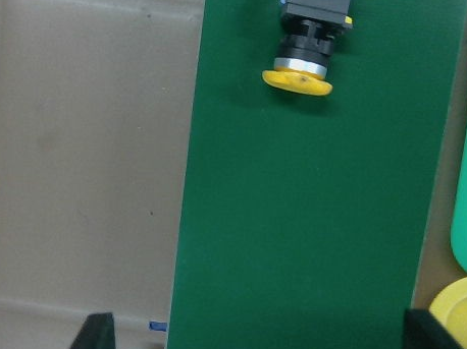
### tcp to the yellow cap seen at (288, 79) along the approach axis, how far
10.7 centimeters

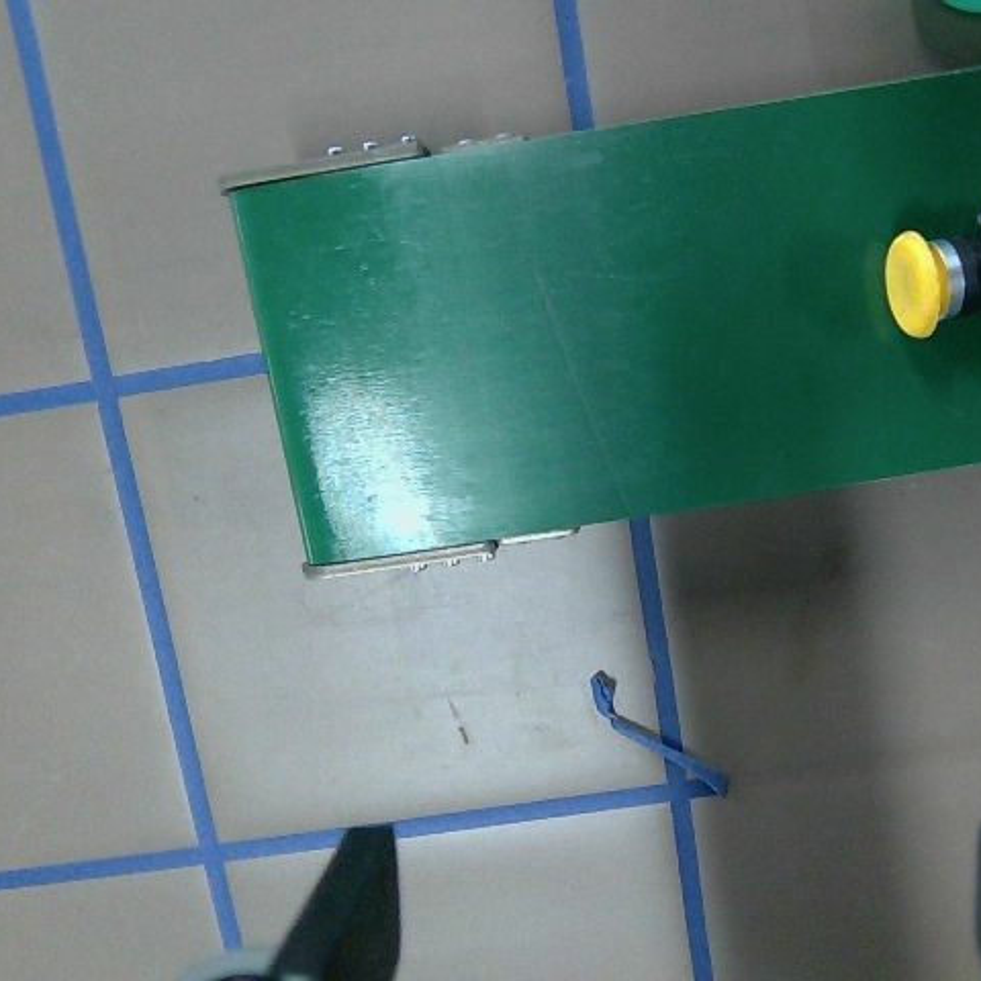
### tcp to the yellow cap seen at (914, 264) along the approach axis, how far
18.8 centimeters

